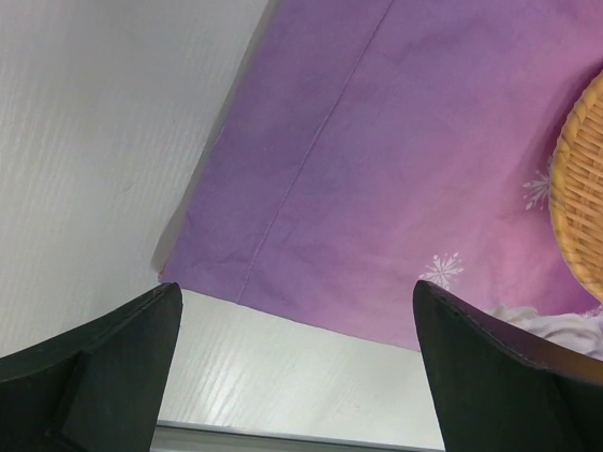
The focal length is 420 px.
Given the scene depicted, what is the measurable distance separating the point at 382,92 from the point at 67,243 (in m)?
0.186

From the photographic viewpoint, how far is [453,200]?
274mm

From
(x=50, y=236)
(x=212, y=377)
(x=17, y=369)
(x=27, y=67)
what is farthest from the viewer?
(x=212, y=377)

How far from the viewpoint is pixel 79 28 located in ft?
0.589

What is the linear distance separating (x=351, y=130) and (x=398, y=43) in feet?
0.162

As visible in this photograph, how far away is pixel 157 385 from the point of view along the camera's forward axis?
0.122m

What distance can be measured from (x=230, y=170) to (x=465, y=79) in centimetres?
14.0

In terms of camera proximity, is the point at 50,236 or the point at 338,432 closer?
the point at 50,236

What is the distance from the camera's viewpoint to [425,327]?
134 millimetres

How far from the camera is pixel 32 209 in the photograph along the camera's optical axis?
0.674 ft

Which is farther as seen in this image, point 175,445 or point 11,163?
point 175,445

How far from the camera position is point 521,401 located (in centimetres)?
7.6

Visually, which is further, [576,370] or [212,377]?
[212,377]

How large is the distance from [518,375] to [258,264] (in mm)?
187

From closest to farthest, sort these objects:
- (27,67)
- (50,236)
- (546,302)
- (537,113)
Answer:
1. (27,67)
2. (50,236)
3. (537,113)
4. (546,302)

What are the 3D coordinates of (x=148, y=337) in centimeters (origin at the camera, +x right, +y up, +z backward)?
(-4.3, -3.1, -11.5)

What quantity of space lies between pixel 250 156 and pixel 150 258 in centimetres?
8.0

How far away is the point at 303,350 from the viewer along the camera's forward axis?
0.973 ft

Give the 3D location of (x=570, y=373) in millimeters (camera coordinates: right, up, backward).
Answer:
(45, -25, -70)

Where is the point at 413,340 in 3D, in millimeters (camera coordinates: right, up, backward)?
(86, -88, -321)

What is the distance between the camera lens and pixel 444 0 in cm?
21.6

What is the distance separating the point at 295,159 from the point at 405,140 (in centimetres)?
6.6

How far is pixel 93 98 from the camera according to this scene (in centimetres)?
19.2
